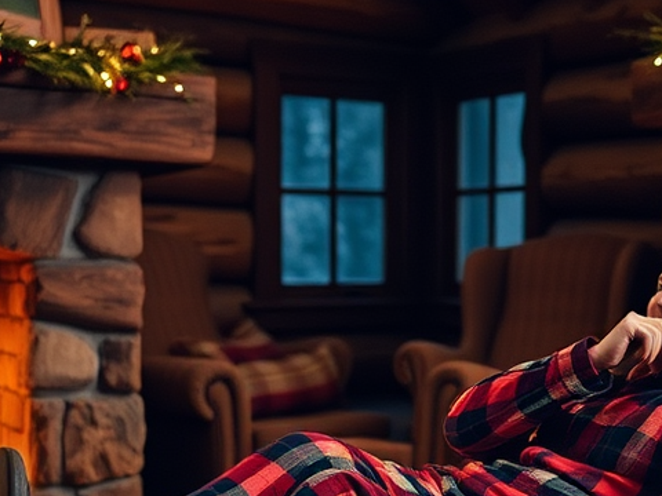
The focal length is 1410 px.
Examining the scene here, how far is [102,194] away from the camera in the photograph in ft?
13.6

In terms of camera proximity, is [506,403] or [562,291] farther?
[562,291]

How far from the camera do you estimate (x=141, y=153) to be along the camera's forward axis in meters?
4.08

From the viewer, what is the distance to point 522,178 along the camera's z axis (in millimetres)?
6709

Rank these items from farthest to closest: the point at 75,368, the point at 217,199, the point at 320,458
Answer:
the point at 217,199, the point at 75,368, the point at 320,458

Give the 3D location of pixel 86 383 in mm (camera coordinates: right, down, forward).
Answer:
(-724, 403, 4170)

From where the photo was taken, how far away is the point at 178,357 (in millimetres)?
5147

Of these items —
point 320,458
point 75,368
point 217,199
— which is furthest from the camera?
point 217,199

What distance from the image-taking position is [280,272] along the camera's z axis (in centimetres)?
676

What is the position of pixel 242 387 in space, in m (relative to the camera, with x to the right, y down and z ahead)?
(-0.30, 0.48, 4.77)

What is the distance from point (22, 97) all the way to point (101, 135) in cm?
24

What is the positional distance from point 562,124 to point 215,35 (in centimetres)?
165

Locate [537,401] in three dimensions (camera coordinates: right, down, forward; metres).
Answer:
(0.44, 0.32, 2.95)

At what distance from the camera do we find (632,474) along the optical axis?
2760 mm

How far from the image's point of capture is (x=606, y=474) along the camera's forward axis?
278 cm

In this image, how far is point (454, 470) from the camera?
3024 millimetres

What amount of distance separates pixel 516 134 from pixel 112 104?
312 cm

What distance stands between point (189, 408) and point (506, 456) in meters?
1.87

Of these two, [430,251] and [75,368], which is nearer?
[75,368]

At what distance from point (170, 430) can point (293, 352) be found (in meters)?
0.85

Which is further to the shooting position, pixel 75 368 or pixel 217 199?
pixel 217 199

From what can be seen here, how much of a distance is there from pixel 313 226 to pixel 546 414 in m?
4.11

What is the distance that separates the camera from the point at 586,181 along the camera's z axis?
20.2ft
